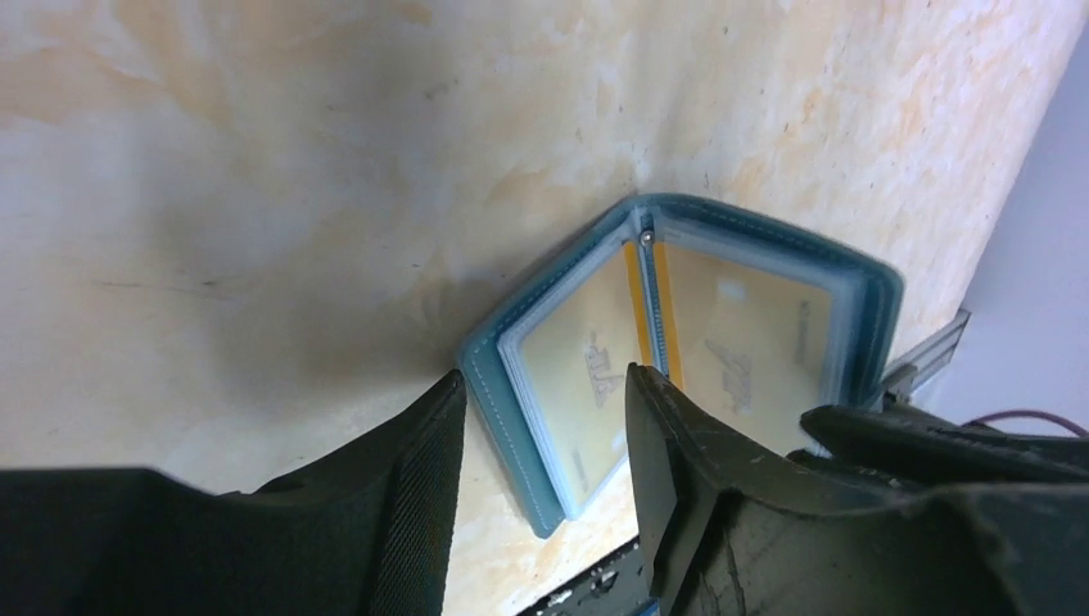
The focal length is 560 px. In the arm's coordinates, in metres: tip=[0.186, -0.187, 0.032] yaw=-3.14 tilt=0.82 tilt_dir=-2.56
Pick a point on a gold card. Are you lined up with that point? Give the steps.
Gold card: at (746, 317)
Spot straight below the gripper: (511, 354)
Error right in the picture ≈ 0.059 m
Error up in the picture ≈ 0.007 m
Picture right, in the arm's axes = (cos(yaw), sin(yaw)) = (cos(-3.14), sin(-3.14)) = (-1.000, -0.002)
Picture up, in the arm's axes = (-sin(yaw), cos(yaw)) = (0.002, -1.000)
Move = error right * picture right + error up * picture up = 0.059 * (-1.000, -0.002) + 0.007 * (0.002, -1.000) = (-0.059, -0.007) m
Target = tip + move = (0.186, -0.187) + (-0.059, -0.007) = (0.127, -0.194) m
Distance to move = sqrt((-0.059)^2 + (-0.007)^2) = 0.059 m
Lined up (within 0.02 m)? 0.059 >= 0.02, so no
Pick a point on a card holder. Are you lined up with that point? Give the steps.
Card holder: at (697, 289)
Spot straight below the gripper: (511, 354)
Error right in the picture ≈ 0.060 m
Error up in the picture ≈ 0.010 m
Picture right, in the arm's axes = (cos(yaw), sin(yaw)) = (cos(-3.14), sin(-3.14)) = (-1.000, -0.002)
Picture up, in the arm's axes = (-sin(yaw), cos(yaw)) = (0.002, -1.000)
Move = error right * picture right + error up * picture up = 0.060 * (-1.000, -0.002) + 0.010 * (0.002, -1.000) = (-0.060, -0.010) m
Target = tip + move = (0.186, -0.187) + (-0.060, -0.010) = (0.126, -0.197) m
Distance to move = sqrt((-0.060)^2 + (-0.010)^2) = 0.061 m
Lined up (within 0.02 m)? 0.061 >= 0.02, so no
